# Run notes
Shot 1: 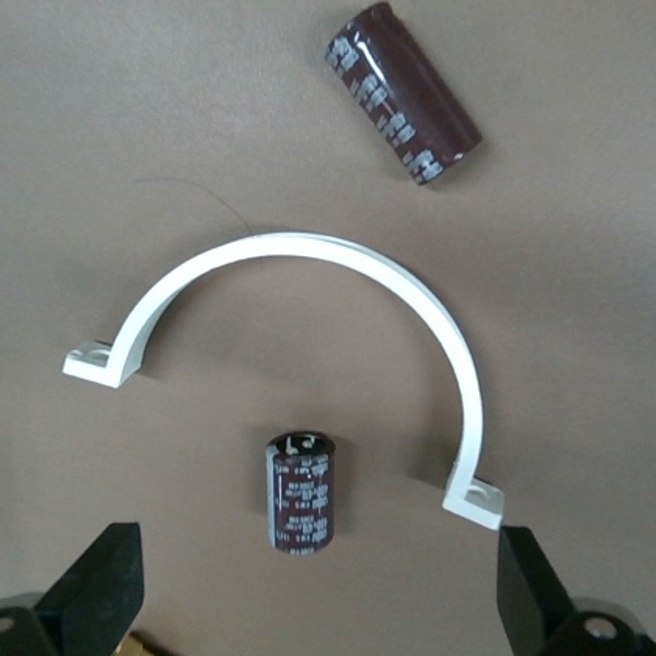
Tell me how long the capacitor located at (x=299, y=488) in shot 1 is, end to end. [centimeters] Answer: 5.3 cm
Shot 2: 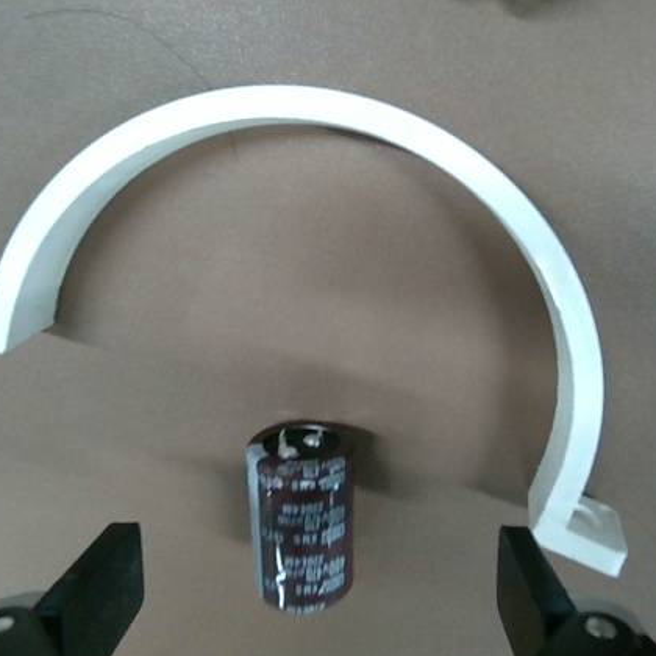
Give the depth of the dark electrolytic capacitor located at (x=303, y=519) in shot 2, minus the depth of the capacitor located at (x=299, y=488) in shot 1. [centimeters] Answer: -9.7 cm
